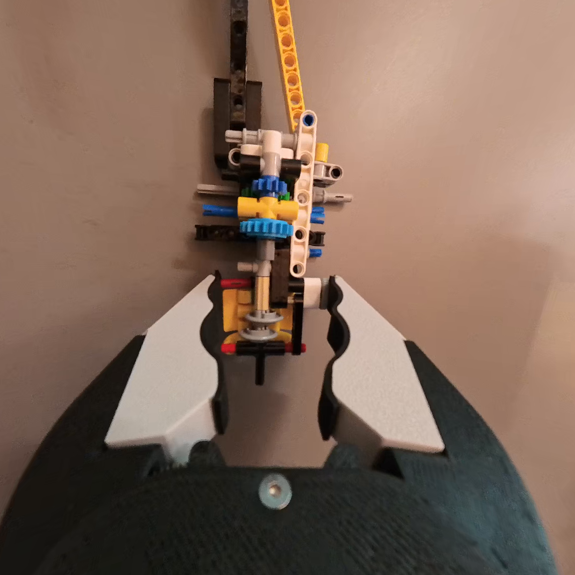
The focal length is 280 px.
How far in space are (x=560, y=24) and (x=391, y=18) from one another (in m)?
0.11

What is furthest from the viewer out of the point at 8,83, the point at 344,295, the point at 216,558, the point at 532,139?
the point at 532,139

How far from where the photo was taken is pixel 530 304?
0.20 metres

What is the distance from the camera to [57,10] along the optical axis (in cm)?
13.8

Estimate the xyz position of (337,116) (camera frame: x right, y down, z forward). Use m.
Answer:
(0.029, -0.099, 0.167)

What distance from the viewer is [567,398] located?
8.39 inches

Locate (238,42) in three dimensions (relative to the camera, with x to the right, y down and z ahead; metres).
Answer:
(-0.024, -0.117, 0.138)

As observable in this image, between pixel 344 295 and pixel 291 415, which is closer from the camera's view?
pixel 344 295

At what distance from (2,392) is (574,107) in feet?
1.28

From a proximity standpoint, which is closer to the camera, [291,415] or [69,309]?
[69,309]

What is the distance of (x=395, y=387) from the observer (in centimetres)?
7.4

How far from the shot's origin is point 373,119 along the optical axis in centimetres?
17.0

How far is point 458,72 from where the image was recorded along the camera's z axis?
0.18m

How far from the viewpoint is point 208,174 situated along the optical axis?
15.7 cm

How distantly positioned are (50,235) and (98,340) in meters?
0.06

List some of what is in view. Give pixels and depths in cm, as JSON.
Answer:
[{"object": "long black beam", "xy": [239, 32], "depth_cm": 13.9}, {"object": "yellow cross connector", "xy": [266, 208], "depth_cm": 11.4}, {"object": "grey tabletop", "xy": [72, 150], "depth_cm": 14.4}, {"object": "long yellow beam", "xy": [287, 43], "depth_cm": 13.4}, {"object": "darker blue gear", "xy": [269, 185], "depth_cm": 11.1}, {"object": "yellow block", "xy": [236, 309], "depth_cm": 14.3}]

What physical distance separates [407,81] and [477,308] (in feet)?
0.49

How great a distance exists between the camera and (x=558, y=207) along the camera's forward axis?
19.6cm
